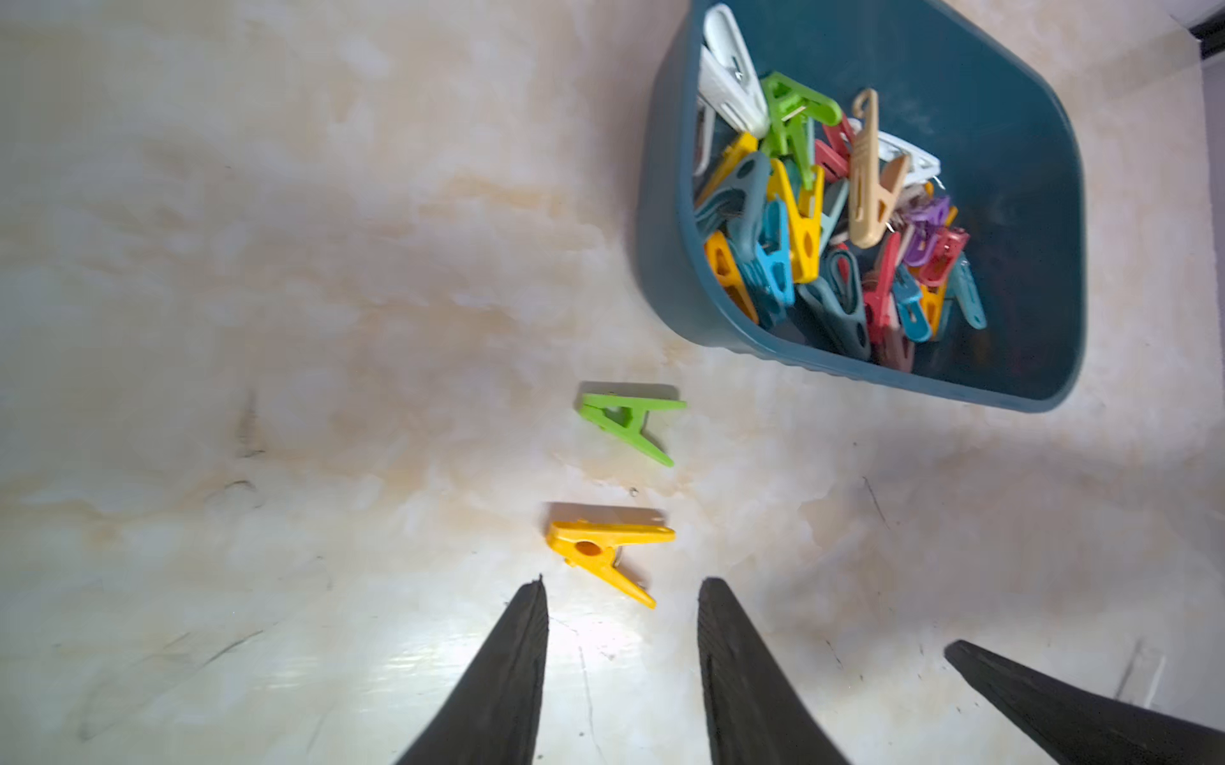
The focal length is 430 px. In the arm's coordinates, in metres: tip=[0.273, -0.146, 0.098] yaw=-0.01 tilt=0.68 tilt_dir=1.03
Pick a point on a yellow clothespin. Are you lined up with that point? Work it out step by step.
Yellow clothespin: at (605, 546)
Going straight down, the gripper lands at: (536, 525)
Gap right in the image ≈ 0.027 m
Gap up in the image ≈ -0.009 m
Image right, in the arm's axes = (cos(yaw), sin(yaw)) = (cos(-0.01), sin(-0.01)) = (1.000, -0.010)
Image up, in the arm's axes = (-sin(yaw), cos(yaw)) = (0.010, 1.000)
Move = gap right · image right + gap up · image up = 0.027 · (1.000, -0.010) + (-0.009) · (0.010, 1.000) = (0.027, -0.009) m
Target = tip + move = (0.273, -0.146) + (0.027, -0.009) = (0.300, -0.155) m
Length of the move = √(0.027² + (-0.009)²) = 0.028 m
Lined up (within 0.02 m)? 0.028 ≥ 0.02, so no
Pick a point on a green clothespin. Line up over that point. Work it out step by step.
Green clothespin: at (630, 416)
Going straight down, the gripper lands at: (536, 525)
Gap right in the image ≈ 0.039 m
Gap up in the image ≈ 0.040 m
Image right, in the arm's axes = (cos(yaw), sin(yaw)) = (cos(-0.01), sin(-0.01)) = (1.000, -0.010)
Image up, in the arm's axes = (-sin(yaw), cos(yaw)) = (0.010, 1.000)
Move = gap right · image right + gap up · image up = 0.039 · (1.000, -0.010) + 0.040 · (0.010, 1.000) = (0.039, 0.040) m
Target = tip + move = (0.273, -0.146) + (0.039, 0.040) = (0.312, -0.106) m
Length of the move = √(0.039² + 0.040²) = 0.056 m
Lined up before the move (within 0.02 m)? 0.056 ≥ 0.02, so no
